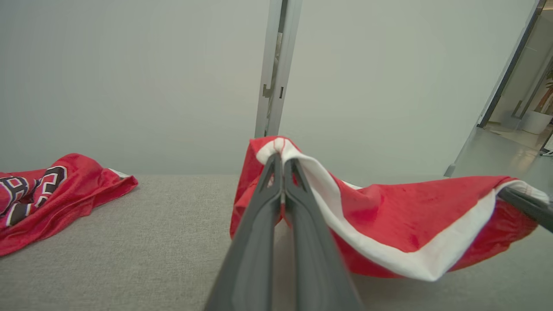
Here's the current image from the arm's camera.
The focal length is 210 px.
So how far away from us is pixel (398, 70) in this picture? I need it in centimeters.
About 71.5 cm.
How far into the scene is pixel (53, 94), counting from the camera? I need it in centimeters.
About 48.2 cm from the camera.
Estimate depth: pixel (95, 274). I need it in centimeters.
Close to 20.0 cm.
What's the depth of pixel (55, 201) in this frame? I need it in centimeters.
Around 23.6 cm.
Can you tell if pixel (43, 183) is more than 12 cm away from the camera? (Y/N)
Y
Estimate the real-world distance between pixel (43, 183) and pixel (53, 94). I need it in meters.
Around 0.384 m.
